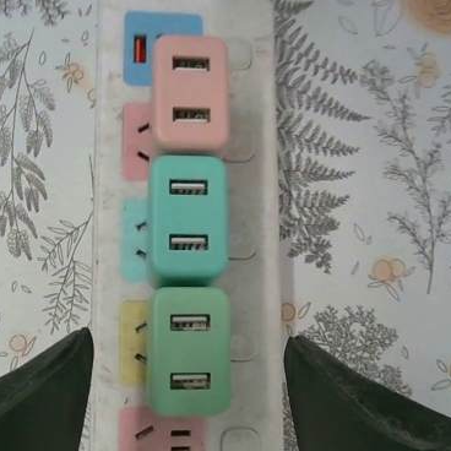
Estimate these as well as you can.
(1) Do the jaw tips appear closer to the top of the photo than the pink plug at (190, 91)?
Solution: No.
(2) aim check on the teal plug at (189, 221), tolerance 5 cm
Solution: Yes
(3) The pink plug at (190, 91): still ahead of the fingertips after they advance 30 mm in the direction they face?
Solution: Yes
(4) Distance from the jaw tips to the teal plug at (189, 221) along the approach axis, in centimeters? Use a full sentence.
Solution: The axial distance from the jaws to the teal plug at (189, 221) is 3.2 cm.
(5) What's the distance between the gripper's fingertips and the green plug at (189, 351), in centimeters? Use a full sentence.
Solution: The green plug at (189, 351) is located 0.2 cm from the end effector's fingertips.
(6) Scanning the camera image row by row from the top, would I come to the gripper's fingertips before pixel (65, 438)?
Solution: Yes.
